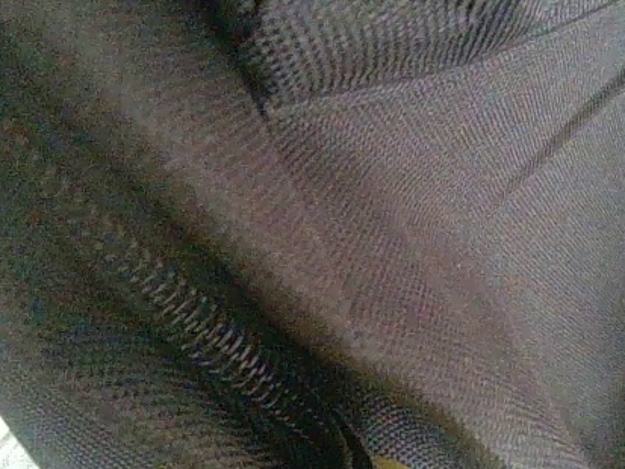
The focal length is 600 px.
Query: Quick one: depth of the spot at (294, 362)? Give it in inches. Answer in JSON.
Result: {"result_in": 3.8}
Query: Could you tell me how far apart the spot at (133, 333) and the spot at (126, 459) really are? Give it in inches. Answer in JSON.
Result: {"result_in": 0.8}
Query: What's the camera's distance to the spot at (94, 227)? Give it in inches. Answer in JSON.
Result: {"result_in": 3.3}
